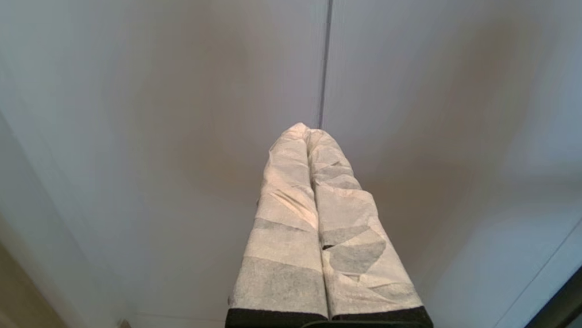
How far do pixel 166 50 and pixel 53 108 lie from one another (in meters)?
0.193

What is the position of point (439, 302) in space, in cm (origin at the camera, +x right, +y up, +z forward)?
(33.0, -31.0, 85.7)

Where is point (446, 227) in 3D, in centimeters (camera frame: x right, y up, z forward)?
(27.2, -11.2, 67.9)

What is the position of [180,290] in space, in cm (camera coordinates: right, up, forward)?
(-24.8, -28.0, 82.5)

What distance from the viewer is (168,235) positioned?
0.689 meters

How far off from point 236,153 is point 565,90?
17.27 inches

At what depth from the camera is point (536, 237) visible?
69.3 cm

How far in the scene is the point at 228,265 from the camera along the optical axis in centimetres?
75.3

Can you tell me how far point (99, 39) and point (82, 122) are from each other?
0.449 ft

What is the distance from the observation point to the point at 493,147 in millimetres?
552

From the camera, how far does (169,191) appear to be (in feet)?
1.995

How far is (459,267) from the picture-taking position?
0.764 meters

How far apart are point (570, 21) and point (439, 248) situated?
433 millimetres

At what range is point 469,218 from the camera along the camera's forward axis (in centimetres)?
66.0

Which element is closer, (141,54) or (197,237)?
(141,54)

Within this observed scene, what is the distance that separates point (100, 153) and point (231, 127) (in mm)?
208

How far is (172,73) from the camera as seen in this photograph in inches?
18.23

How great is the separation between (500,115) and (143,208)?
56.6 centimetres

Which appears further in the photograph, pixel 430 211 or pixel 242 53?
pixel 430 211

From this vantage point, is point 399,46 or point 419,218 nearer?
point 399,46

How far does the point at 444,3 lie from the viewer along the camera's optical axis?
40.3 centimetres
